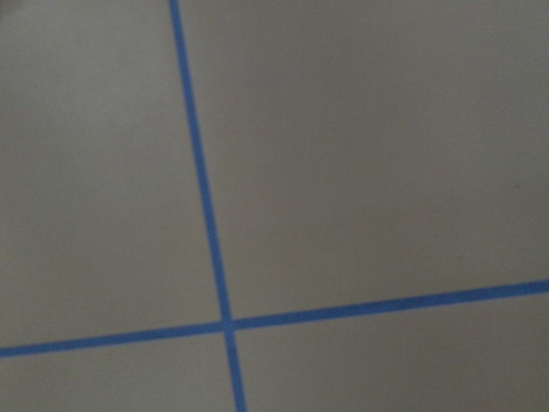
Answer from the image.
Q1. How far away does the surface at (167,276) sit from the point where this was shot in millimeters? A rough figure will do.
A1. About 398 mm from the camera.

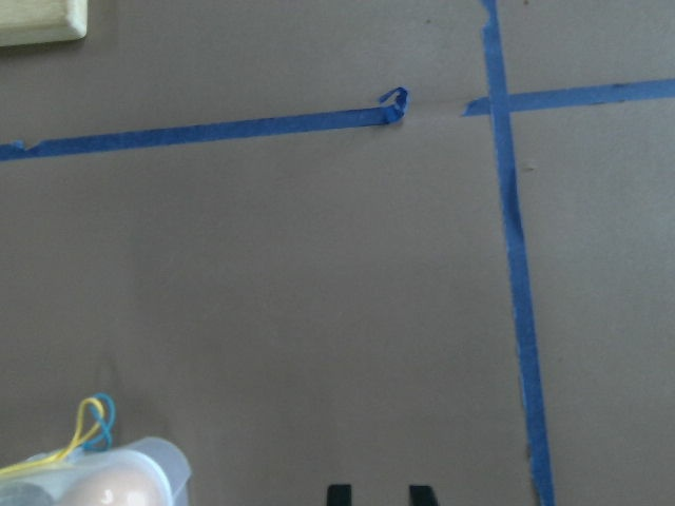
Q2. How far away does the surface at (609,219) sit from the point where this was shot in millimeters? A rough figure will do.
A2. About 257 mm from the camera.

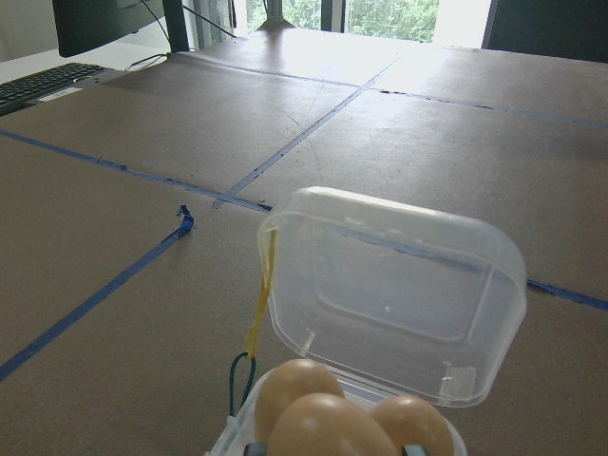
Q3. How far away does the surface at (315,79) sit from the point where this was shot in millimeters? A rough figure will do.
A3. About 783 mm from the camera.

